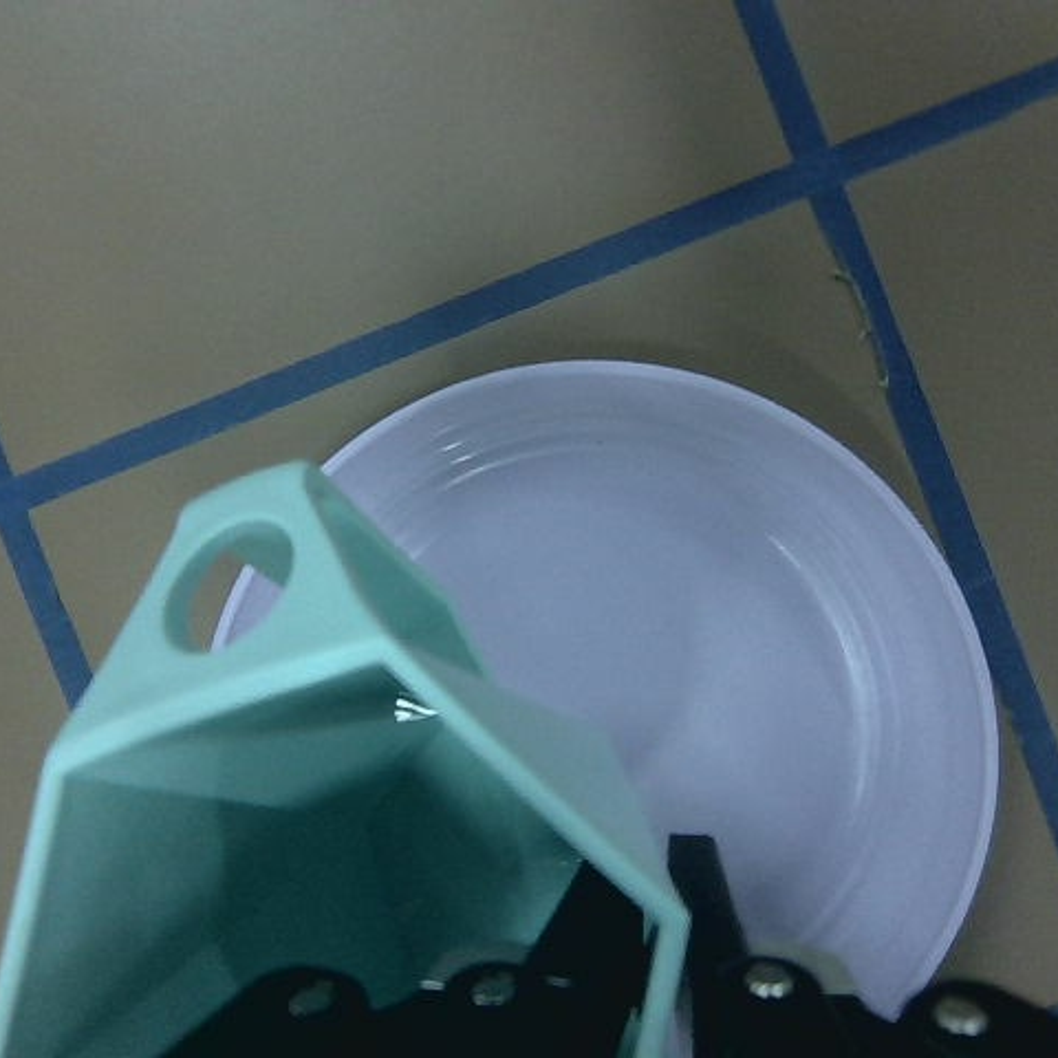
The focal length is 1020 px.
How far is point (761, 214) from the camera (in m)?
0.270
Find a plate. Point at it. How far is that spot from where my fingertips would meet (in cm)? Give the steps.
Where the fingertips would meet: pixel (638, 898), depth ≈ 16.0 cm
Plate: pixel (664, 556), depth ≈ 27.4 cm
Forward = object depth - fingertip depth = 27.4 - 16.0 = 11.4 cm
Right of the fingertips ≈ 1.6 cm
Down from the fingertips ≈ -5.1 cm
Straight-line distance = √(forward² + right² + down²) = √(11.4² + 1.6² + (-5.1)²) = 12.6 cm
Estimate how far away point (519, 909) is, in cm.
23.4
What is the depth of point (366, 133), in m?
0.273
